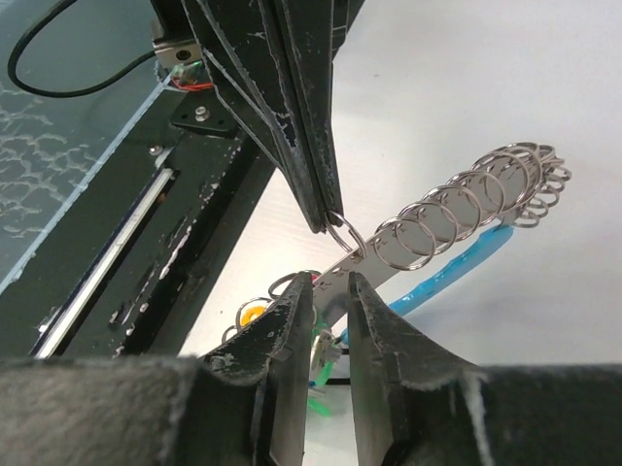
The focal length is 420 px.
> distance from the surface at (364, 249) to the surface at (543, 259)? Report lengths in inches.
6.9 in.
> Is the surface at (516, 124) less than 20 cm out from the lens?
Nope.
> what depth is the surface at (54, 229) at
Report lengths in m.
0.360 m.
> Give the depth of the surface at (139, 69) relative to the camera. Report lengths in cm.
46.5 cm.
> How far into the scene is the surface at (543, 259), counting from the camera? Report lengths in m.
0.268 m.
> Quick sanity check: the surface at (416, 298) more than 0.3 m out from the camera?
Nope.
